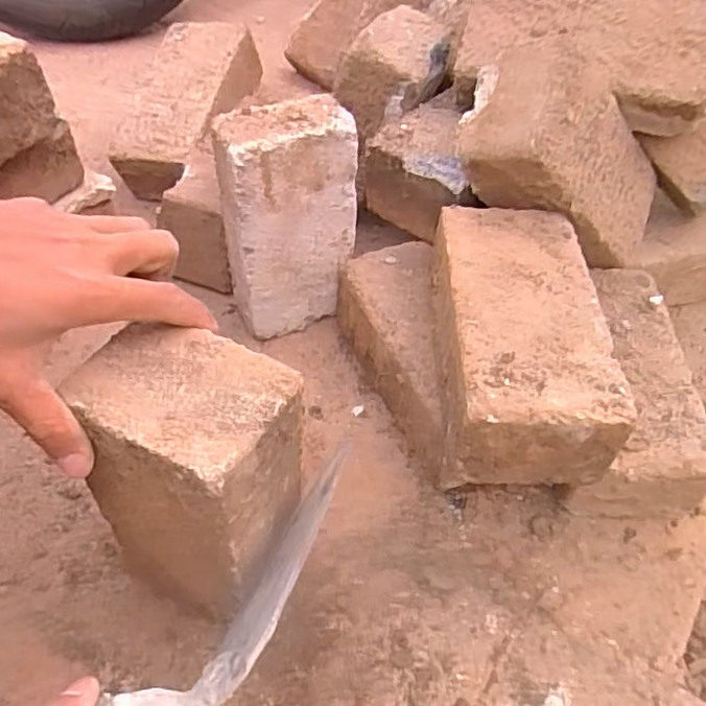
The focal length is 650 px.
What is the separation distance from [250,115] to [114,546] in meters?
0.343

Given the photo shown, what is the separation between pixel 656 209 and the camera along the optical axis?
25.74 inches

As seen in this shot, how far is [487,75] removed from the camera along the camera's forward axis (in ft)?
1.640

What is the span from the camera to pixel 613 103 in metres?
0.515

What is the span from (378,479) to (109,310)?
0.292 m

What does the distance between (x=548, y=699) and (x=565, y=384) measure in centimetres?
21.1

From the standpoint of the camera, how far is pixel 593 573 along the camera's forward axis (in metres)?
0.487

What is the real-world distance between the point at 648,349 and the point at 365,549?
0.279m

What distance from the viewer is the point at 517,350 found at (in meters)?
0.411

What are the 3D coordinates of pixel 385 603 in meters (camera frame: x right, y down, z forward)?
(0.024, 0.179, 0.463)

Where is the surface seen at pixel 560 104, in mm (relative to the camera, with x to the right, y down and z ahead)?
(147, -176, 460)

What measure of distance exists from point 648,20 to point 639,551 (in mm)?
423

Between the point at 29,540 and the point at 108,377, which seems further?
the point at 29,540

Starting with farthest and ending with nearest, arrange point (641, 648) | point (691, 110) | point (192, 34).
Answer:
1. point (192, 34)
2. point (691, 110)
3. point (641, 648)

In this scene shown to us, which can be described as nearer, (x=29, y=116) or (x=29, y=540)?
(x=29, y=540)

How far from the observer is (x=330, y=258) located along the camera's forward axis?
1.925 feet

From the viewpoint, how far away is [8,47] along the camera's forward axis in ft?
1.684

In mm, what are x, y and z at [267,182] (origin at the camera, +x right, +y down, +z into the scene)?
(-65, -131, 497)

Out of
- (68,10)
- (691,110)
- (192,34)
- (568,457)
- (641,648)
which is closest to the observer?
(568,457)

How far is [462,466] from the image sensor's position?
420 mm

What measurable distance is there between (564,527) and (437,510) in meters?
0.100

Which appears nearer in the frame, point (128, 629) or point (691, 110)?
point (128, 629)

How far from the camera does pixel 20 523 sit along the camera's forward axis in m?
0.500
